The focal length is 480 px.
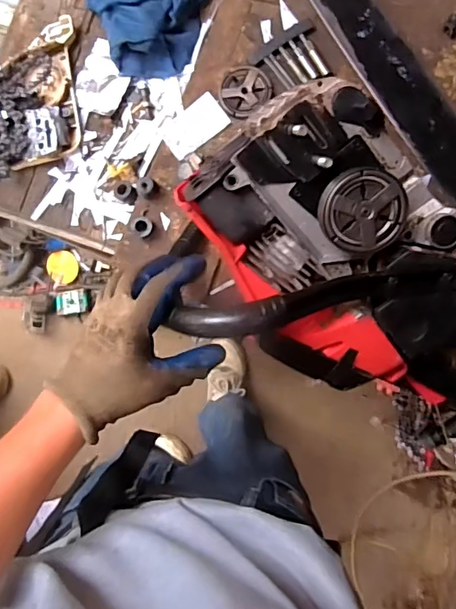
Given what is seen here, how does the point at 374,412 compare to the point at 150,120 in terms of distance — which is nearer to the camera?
the point at 150,120

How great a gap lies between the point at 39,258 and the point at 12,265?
0.357 ft

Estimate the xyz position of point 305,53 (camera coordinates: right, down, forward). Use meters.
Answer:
(0.096, -0.310, 0.576)

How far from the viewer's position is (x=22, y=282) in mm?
1406

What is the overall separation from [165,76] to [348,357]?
0.411 meters

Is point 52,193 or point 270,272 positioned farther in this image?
point 52,193

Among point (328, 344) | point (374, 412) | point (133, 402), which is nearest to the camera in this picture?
point (133, 402)

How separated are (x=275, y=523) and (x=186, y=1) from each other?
22.93 inches

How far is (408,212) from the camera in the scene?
432mm

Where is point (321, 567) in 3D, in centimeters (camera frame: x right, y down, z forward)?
(7.6, 21.8, 45.2)

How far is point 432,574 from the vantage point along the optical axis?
136.4cm

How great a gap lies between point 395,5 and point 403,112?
137mm

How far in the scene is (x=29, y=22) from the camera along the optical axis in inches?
23.62

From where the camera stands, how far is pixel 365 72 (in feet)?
1.897

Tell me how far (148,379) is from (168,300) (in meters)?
0.066

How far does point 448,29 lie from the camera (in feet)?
1.870

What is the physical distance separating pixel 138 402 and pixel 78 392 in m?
0.049

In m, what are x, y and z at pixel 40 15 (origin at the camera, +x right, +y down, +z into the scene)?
(-0.259, -0.398, 0.600)

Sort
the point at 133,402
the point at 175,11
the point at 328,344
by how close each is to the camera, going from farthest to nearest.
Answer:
the point at 175,11 → the point at 328,344 → the point at 133,402

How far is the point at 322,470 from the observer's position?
1417mm

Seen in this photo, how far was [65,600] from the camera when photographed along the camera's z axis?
0.336 meters

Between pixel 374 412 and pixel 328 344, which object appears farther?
pixel 374 412

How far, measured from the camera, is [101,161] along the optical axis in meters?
0.596
